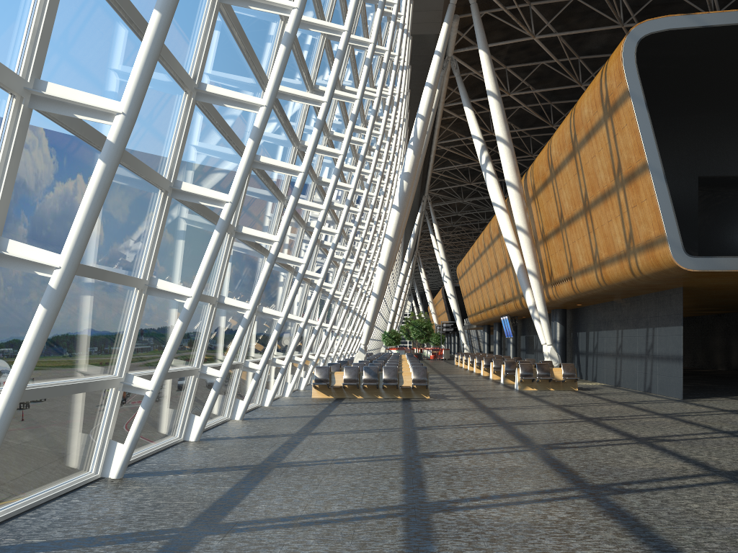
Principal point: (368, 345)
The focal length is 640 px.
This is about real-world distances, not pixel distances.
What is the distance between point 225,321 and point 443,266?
47.0 metres

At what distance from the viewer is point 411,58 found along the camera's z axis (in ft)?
91.8

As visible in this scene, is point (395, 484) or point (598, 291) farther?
point (598, 291)

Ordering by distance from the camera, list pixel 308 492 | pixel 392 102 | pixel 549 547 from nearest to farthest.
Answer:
1. pixel 549 547
2. pixel 308 492
3. pixel 392 102

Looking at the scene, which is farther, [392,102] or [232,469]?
[392,102]

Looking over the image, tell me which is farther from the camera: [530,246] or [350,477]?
[530,246]

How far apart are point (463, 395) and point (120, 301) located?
42.5 ft

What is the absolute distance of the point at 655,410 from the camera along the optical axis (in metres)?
14.2

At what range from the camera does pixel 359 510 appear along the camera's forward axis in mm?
5739

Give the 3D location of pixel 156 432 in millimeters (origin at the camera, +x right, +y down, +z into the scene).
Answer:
(-2946, 1208, 8818)

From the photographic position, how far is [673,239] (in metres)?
13.5

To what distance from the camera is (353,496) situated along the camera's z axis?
6.25 m

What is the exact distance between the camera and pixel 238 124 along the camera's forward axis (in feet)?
29.2

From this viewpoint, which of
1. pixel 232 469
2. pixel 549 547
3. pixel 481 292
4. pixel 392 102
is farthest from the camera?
pixel 481 292

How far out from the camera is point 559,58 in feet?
118

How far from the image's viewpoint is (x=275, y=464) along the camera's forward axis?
793 cm

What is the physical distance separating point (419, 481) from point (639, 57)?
12.7 meters

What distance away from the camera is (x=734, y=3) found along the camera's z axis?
30.8 meters

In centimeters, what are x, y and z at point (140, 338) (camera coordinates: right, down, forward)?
(-268, -8, 747)

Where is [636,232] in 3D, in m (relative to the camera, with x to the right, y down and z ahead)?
(6.30, -2.67, 15.00)

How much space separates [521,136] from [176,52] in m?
45.8

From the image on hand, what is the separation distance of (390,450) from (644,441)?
4001 mm

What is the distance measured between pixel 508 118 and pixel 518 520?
134 ft
